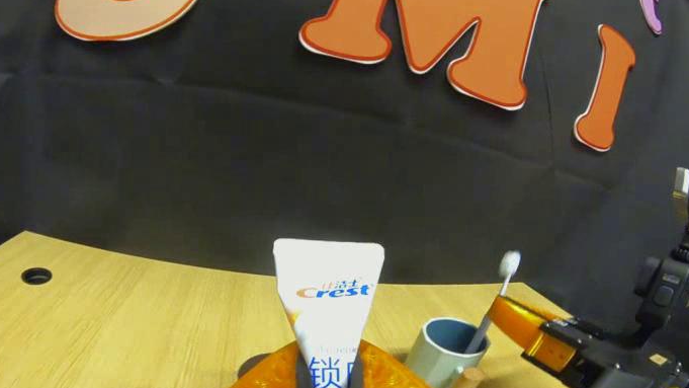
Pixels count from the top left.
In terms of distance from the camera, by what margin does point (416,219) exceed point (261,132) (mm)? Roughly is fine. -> 109 millimetres
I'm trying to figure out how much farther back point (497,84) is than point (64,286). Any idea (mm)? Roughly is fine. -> 124 millimetres
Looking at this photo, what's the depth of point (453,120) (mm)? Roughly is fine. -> 469 millimetres
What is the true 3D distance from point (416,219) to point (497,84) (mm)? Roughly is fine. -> 288 millimetres
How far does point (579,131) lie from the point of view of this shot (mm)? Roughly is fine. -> 518 millimetres
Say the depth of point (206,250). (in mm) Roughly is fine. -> 487 millimetres
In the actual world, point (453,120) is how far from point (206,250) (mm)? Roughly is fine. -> 459 millimetres
